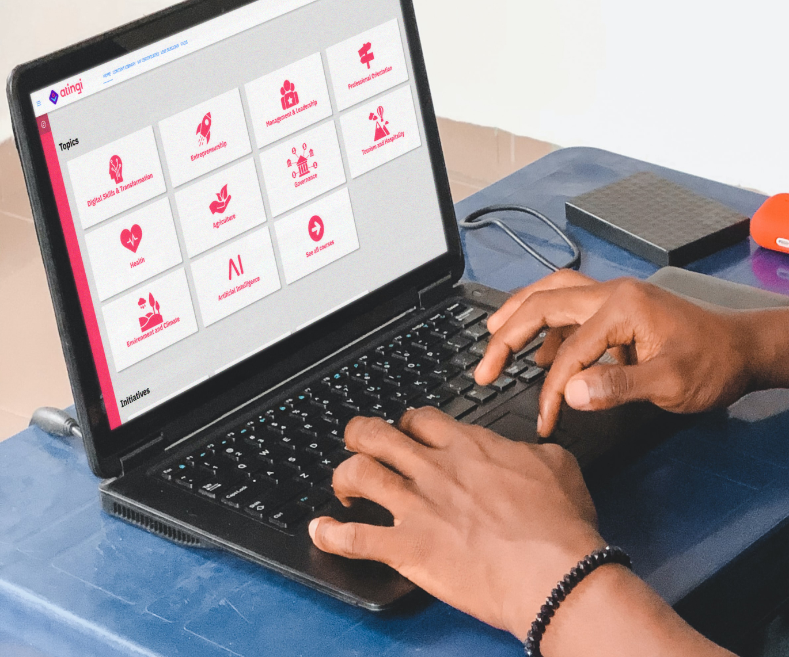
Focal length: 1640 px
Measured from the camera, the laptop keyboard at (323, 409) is 91.9 centimetres away.
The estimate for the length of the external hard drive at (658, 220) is 12.7 centimetres.
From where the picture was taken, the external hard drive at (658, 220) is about 112.6 centimetres away.
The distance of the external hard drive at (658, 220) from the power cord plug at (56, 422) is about 43.4 centimetres.
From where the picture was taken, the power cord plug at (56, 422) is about 96.2 centimetres away.
